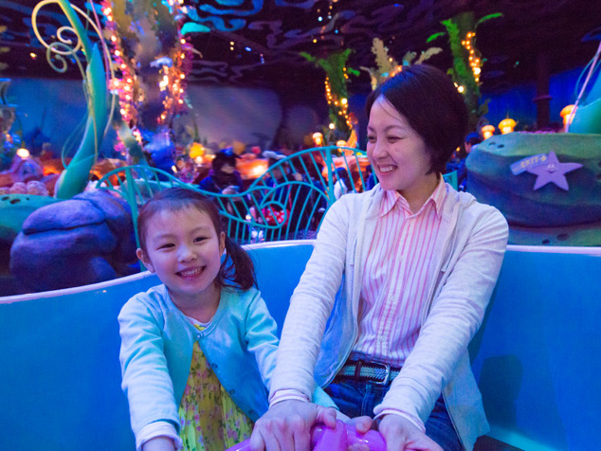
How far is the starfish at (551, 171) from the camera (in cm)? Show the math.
Opposite edges: (527, 169), (579, 168)
Real size ≈ 24.2 cm
Size in pixels = √((579 - 527)² + (169 - 168)²) = 52 px
Focal length ≈ 410 px
Depth = focal length × real size / size in pixels = 410 × 24.2 / 52 = 190.8 cm
